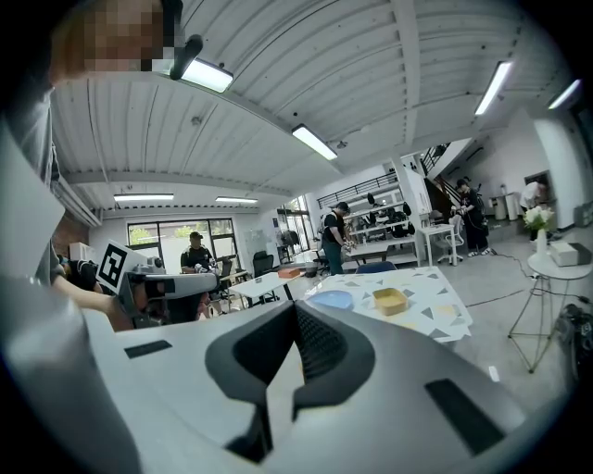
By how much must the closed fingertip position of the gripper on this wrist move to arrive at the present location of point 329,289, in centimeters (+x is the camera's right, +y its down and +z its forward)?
(21.7, 30.0, 75.4)

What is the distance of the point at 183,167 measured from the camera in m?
2.008

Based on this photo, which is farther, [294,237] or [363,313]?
[294,237]

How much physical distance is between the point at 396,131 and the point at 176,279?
3769 mm

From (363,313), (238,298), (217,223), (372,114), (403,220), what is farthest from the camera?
(217,223)

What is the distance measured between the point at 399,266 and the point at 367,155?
286.6 cm

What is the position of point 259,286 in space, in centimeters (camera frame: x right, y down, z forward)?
(-40.2, 56.0, 143.8)

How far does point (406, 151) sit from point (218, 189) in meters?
4.689

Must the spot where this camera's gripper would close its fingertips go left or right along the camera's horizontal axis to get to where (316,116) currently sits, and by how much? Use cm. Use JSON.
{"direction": "right", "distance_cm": 30.3}

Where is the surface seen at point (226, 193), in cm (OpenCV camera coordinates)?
(-192.6, -115.2, 350.5)

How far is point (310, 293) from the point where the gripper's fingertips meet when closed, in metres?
0.817

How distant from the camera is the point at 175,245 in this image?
11.406 feet

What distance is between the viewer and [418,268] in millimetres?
717

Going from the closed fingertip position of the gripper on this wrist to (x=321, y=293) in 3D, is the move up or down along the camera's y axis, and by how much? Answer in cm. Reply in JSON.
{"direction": "down", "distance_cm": 28.0}

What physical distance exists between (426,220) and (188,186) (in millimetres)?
6795

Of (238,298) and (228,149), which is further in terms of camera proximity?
(238,298)

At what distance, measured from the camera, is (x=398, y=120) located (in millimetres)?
1838

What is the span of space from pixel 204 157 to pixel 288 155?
1.623m

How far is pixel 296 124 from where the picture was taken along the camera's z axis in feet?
6.064

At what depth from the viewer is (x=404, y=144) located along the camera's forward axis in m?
2.561

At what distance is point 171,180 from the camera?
6.706ft

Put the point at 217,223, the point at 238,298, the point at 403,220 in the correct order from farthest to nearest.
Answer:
the point at 217,223
the point at 238,298
the point at 403,220

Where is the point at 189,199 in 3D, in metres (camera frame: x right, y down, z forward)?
(-3.024, -1.002, 3.306)

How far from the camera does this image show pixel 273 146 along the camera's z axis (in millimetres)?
2283

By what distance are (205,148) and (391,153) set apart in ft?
13.174

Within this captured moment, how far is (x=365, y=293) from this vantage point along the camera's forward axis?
0.660 metres

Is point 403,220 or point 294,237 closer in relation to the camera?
point 403,220
